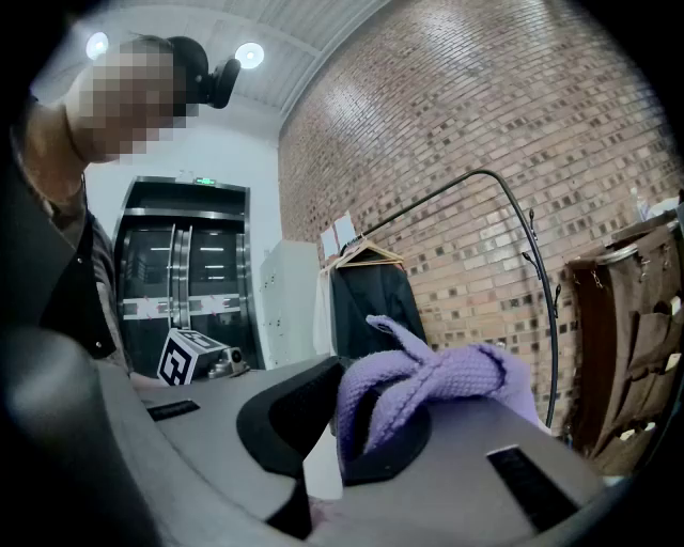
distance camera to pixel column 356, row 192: 4.3 ft
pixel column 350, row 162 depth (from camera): 4.5 ft
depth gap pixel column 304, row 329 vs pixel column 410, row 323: 1.8 ft
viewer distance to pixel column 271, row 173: 9.1 ft
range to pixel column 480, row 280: 2.2 ft
